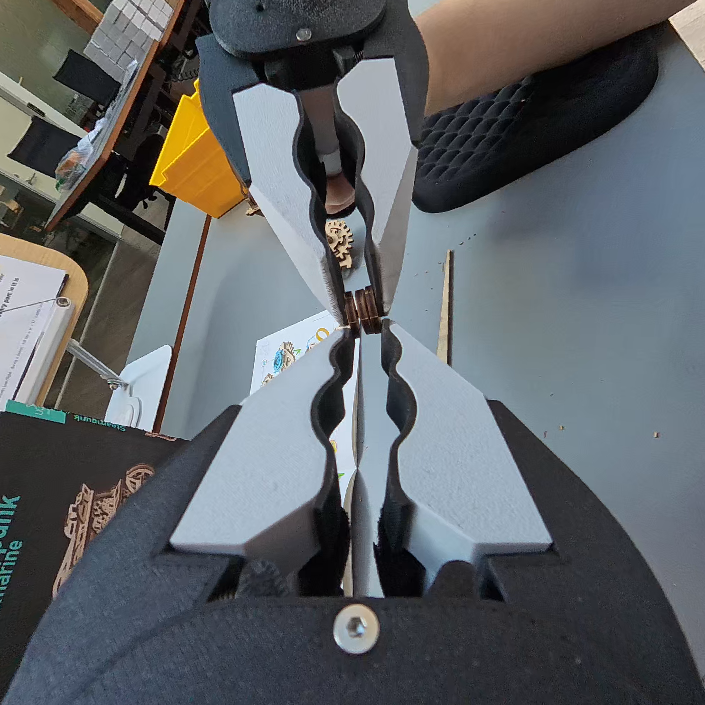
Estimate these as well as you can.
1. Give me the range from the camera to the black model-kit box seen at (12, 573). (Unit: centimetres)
approx. 26.1 cm
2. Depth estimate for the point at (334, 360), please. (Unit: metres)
approx. 0.112 m
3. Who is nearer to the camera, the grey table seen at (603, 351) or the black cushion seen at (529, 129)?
the grey table
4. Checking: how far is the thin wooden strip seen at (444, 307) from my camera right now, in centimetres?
approx. 27.9 cm
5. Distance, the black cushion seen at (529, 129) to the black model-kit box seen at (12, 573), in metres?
approx. 0.467 m
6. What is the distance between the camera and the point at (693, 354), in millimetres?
approx. 179 mm
